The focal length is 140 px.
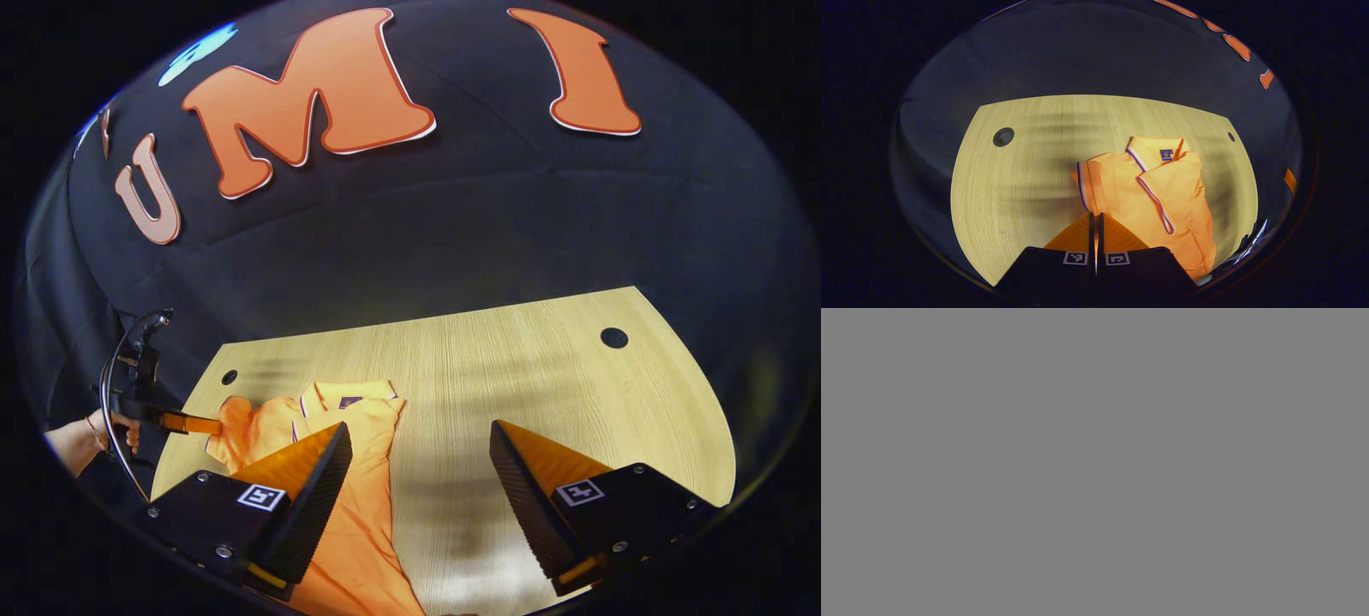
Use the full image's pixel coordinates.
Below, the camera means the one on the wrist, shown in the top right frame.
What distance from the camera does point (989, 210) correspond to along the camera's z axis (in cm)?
19.1

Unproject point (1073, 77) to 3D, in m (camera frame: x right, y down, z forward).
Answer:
(-0.052, -0.220, 0.272)

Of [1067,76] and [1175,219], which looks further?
[1067,76]

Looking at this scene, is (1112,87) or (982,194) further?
(1112,87)

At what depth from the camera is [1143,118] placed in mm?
324

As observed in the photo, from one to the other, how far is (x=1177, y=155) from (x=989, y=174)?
1.376ft

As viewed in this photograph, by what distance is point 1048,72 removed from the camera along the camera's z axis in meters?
0.246

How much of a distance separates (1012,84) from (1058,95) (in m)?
0.135

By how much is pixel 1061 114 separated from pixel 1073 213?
0.824 feet

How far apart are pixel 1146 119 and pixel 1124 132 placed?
0.089 m

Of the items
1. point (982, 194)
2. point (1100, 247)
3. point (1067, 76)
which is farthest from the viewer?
point (1067, 76)

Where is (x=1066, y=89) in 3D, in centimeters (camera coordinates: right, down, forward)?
(-7.7, -20.4, 31.4)

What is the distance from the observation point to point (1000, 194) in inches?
8.30

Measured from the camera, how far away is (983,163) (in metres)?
0.233

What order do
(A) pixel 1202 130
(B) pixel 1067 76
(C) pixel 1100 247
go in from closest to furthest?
(C) pixel 1100 247, (B) pixel 1067 76, (A) pixel 1202 130

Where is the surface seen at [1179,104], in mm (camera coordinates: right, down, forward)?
(291, -210, 374)

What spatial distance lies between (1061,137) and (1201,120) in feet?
1.540

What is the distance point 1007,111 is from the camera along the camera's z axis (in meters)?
0.304

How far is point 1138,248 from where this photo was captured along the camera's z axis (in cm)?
7.3

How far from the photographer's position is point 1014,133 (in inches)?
10.86

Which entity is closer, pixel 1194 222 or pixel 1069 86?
pixel 1194 222

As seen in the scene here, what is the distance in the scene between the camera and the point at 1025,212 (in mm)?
202

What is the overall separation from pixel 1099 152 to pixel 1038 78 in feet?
0.828
